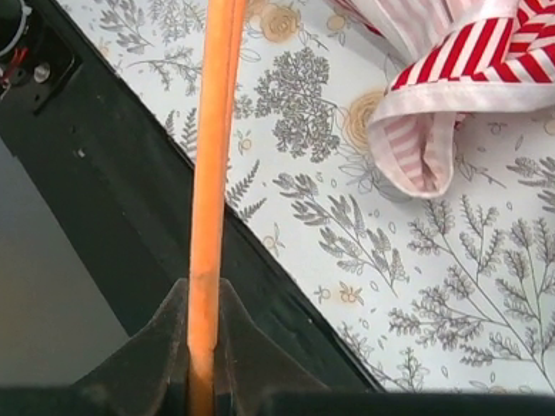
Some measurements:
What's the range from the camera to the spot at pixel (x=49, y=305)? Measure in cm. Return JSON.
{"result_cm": 45.2}
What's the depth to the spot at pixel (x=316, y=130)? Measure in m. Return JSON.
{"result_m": 0.381}
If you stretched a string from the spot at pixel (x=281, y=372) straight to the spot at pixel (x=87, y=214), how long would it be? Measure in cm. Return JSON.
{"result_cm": 40.1}
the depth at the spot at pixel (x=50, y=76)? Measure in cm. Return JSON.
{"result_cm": 49.4}
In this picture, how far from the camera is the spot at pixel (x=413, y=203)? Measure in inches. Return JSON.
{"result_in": 13.7}
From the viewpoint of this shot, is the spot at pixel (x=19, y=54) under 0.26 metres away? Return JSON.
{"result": false}
